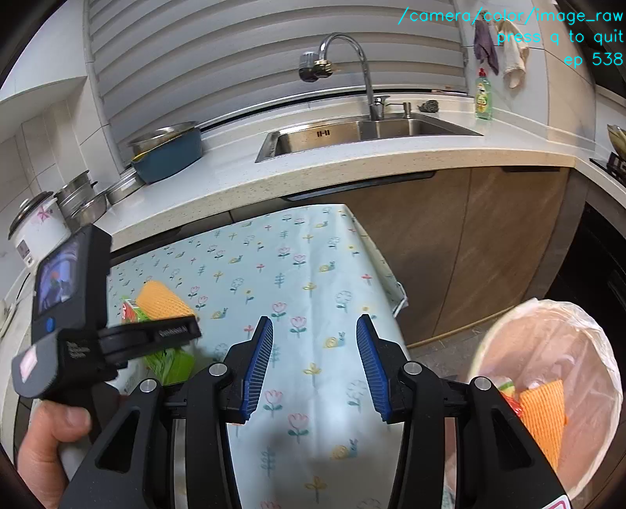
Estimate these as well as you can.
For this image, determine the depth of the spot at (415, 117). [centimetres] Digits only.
71.1

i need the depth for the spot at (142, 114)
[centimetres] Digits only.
70.1

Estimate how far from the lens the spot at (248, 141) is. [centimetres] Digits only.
73.4

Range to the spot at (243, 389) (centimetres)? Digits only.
7.1

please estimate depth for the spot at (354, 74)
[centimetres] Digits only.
74.2

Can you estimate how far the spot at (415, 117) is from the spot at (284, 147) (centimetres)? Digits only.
49.2

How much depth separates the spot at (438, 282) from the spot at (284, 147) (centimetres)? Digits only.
14.6

